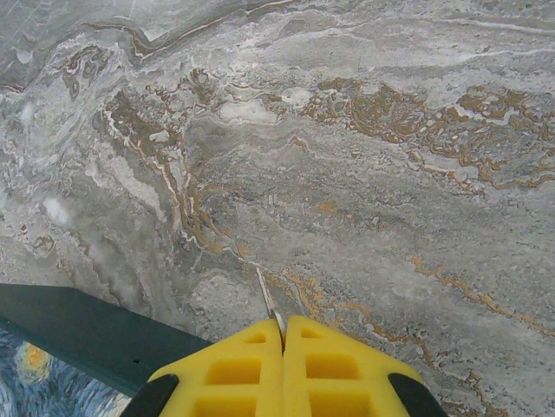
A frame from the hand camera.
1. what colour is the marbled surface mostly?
grey with brown veins
2. From where the camera stands, is pixel column 422, row 56 or pixel column 281, row 24 closer?
pixel column 422, row 56
3. How far away does the spot near column 267, row 300 sit from the point where this was shot (centimeters)?
roughly 16.2 cm
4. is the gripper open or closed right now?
closed, or very nearly
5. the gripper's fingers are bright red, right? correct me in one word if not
yellow
